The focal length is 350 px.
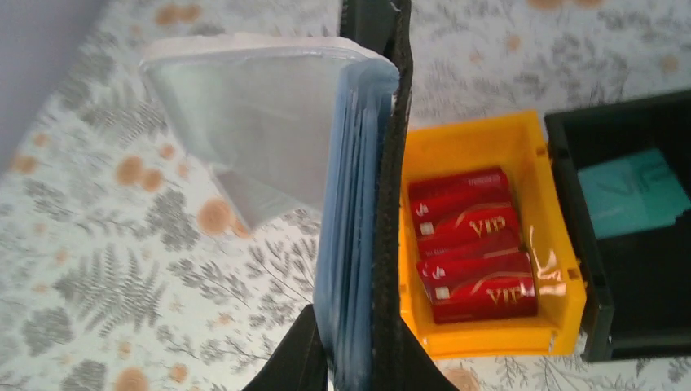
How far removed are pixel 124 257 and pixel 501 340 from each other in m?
0.404

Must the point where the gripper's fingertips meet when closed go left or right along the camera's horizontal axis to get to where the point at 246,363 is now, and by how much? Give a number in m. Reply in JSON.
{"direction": "left", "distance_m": 0.100}

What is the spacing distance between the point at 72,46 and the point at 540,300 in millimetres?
722

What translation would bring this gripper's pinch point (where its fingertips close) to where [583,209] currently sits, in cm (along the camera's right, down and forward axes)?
(15.9, -2.6, 14.0)

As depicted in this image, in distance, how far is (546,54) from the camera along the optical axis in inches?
13.96

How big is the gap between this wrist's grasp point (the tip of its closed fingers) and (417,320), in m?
0.182

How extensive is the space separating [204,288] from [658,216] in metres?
0.419

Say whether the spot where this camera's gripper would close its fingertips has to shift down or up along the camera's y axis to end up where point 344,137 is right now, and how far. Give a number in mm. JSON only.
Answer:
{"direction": "up", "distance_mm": 45}

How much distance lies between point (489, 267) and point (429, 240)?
0.054 m

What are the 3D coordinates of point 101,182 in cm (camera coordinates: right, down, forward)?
(-31.5, -2.0, 44.4)

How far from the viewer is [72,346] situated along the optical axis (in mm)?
389

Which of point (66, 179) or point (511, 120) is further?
point (66, 179)

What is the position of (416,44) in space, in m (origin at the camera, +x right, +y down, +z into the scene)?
(0.079, -0.174, 0.393)

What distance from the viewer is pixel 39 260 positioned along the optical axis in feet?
1.420

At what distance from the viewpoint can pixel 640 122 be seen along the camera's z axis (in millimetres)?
261

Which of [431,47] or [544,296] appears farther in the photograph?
[431,47]

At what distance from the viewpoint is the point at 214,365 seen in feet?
1.133

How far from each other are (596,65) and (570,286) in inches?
9.48

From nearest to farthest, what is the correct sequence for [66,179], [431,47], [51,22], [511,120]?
[511,120]
[431,47]
[66,179]
[51,22]

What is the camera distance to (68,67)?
550mm

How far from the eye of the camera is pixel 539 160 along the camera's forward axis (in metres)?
0.252

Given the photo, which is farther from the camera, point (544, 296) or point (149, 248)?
point (149, 248)

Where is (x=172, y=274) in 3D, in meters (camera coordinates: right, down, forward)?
(-0.193, 0.084, 0.384)

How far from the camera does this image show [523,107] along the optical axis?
1.132 ft

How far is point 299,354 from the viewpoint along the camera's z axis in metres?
0.064

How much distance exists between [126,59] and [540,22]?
1.761ft

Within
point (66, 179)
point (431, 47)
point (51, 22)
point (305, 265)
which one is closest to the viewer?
point (305, 265)
